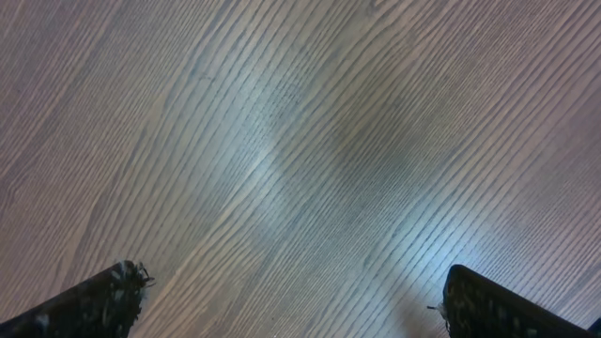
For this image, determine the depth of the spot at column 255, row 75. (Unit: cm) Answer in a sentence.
In this image, the depth of the spot at column 255, row 75 is roughly 31.9 cm.
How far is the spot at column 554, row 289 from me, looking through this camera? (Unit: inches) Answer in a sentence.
The distance from the camera to the spot at column 554, row 289 is 13.8 in.
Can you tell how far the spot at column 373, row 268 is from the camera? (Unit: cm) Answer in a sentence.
The distance from the camera to the spot at column 373, row 268 is 35.2 cm.
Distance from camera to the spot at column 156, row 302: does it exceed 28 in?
No
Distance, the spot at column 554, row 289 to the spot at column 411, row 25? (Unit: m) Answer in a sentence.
From the spot at column 554, row 289 to the spot at column 411, row 25 it is 0.342 m.
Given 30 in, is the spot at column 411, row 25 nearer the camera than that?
Yes
